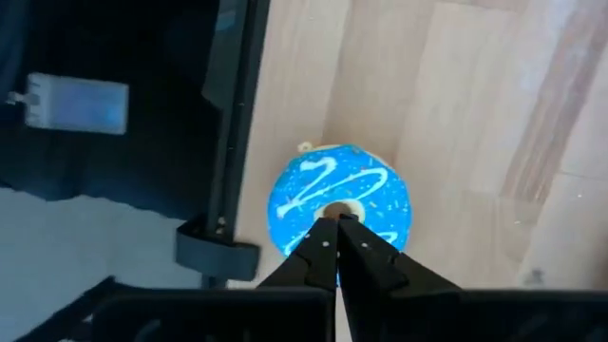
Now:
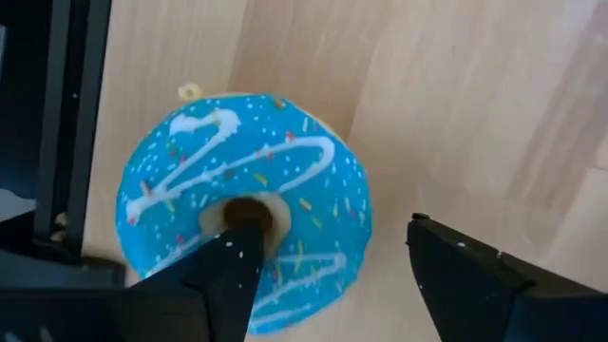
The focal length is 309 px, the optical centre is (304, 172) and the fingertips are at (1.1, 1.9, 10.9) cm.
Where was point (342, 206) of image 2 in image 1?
[393, 205]
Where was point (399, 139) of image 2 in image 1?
[426, 162]
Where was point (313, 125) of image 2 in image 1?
[375, 162]
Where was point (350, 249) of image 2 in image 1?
[400, 229]
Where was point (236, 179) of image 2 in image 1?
[335, 192]
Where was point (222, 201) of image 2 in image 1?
[326, 205]
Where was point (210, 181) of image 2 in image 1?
[322, 194]
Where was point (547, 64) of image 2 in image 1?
[516, 111]
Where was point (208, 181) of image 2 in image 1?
[321, 195]
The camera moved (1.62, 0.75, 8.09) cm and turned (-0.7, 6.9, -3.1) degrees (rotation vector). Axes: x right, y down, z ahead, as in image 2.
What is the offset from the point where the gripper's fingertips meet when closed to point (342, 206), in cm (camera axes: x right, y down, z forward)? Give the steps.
Match in image 1: (393, 205)
Lens distortion: small, but the shift is too small to rely on once the turn is undone
Depth by eye ≈ 9.3 cm
Right of the camera = (x - centre x) × depth / focal length = (342 - 304) × 9.3 / 309 = 1.1 cm
Down from the camera = (y - centre y) × depth / focal length = (206 - 172) × 9.3 / 309 = 1.0 cm
From the fingertips = (right, down, depth) - fingertips = (1.1, 1.0, 9.3) - (1.1, 1.9, 10.9) = (0.0, -0.9, -1.6) cm
Would closing now pinch that exact spot? maybe
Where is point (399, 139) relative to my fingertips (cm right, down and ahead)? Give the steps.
Match in image 1: (426, 162)
Lens distortion: small
Without the rotation = (426, 162) rotated by (0.7, -6.9, 3.1) degrees = (385, 164)
Disparity in y = 164 - 139 = 25 px
Pixels from centre = 164 - 172 = -8 px
Depth = (focal length × move down - pixels from centre × move ahead) / disparity = (309 × 0.75 - (-8) × 8.09) / 25 = (231.75 - (-64.72)) / 25 = 296.47 / 25 = 11.9 cm
Right of the camera = (x - centre x) × depth / focal length = (399 - 304) × 11.9 / 309 = 3.7 cm
Down from the camera = (y - centre y) × depth / focal length = (139 - 172) × 11.9 / 309 = -1.3 cm
From the fingertips = (right, down, depth) - fingertips = (3.7, -1.3, 11.9) - (1.1, 1.9, 10.9) = (2.6, -3.2, 1.0) cm
Would closing now pinch that exact spot? no
